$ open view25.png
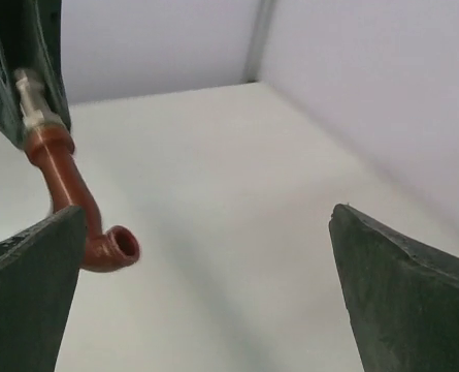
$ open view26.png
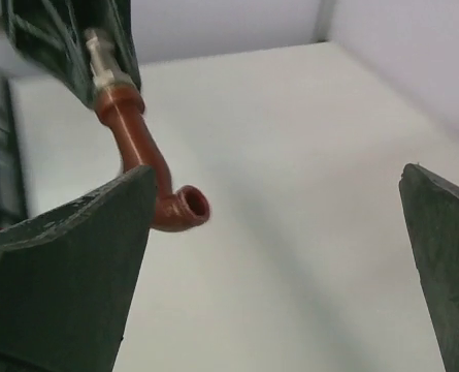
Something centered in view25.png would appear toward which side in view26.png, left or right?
right

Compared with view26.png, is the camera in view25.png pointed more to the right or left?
right

